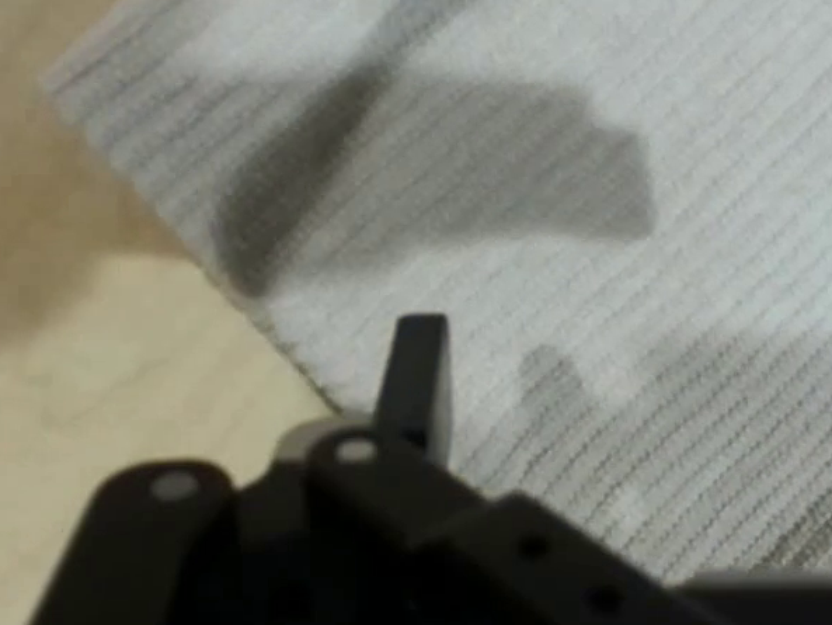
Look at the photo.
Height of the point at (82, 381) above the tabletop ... 0.0 cm
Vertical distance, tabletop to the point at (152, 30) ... 1.8 cm
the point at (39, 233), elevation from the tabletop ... 0.0 cm
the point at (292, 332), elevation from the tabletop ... 1.6 cm
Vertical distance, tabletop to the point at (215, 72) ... 1.6 cm
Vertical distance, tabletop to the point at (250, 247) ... 1.7 cm
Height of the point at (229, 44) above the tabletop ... 1.7 cm
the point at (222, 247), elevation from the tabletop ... 1.8 cm
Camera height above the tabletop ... 22.3 cm
